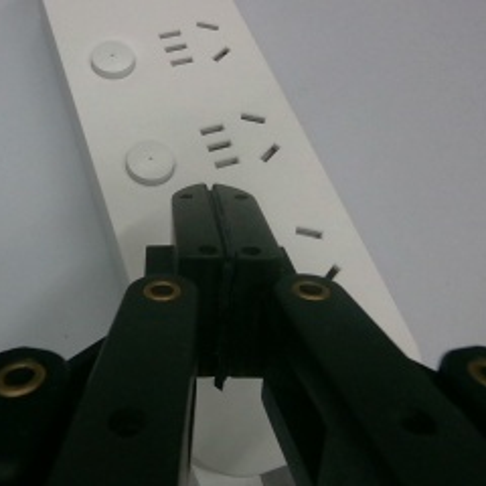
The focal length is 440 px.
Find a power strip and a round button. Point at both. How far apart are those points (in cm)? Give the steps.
Power strip: pixel (189, 120), depth ≈ 14.3 cm
Round button: pixel (114, 59), depth ≈ 14.8 cm
Offset in the image plane ≈ 3.4 cm
Depth offset = 14.8 - 14.3 = 0.5 cm
Total distance = sqrt(offset in the image plane^2 + depth offset^2) = sqrt(3.4^2 + 0.5^2) = 3.4 cm
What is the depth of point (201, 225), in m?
0.092
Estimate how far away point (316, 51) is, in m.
0.200
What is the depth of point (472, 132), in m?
0.187
